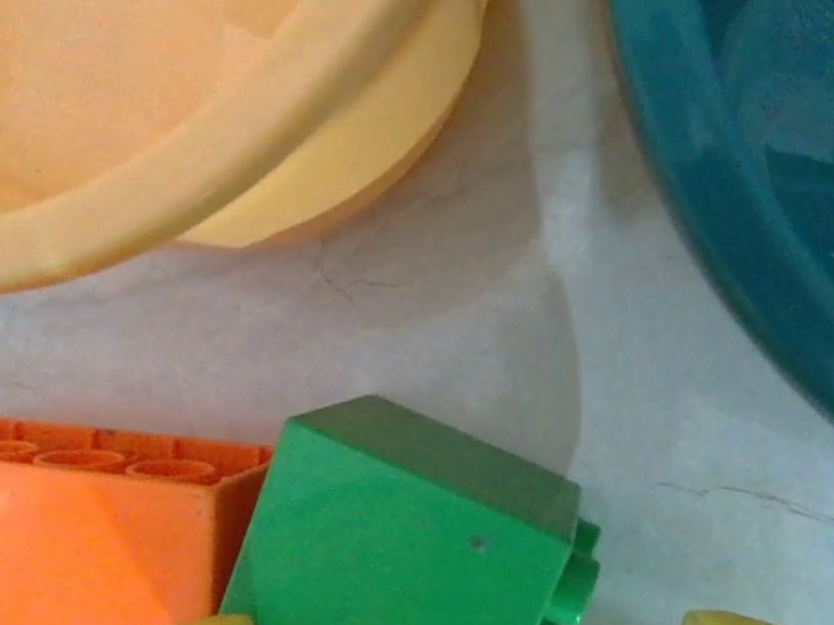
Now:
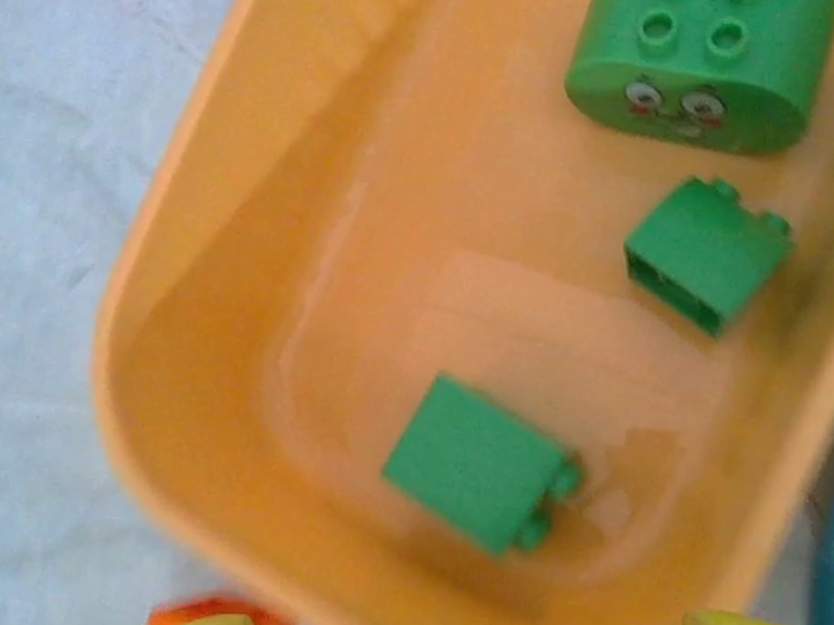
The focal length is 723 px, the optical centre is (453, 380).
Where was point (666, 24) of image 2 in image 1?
out of view
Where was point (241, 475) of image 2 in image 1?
out of view
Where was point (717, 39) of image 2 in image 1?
out of view
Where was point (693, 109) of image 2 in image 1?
out of view
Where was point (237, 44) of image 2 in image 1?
out of view
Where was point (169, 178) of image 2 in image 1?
out of view
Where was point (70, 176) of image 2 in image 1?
out of view
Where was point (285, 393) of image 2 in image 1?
out of view
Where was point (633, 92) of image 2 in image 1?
out of view
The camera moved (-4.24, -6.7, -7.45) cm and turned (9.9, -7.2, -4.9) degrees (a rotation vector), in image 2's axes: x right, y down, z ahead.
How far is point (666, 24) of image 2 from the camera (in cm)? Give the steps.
Same point in image 1: out of view, so can't triangulate
Estimated depth ≈ 17.1 cm
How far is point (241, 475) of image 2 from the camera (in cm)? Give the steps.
Same point in image 1: out of view, so can't triangulate
Estimated depth ≈ 20.1 cm
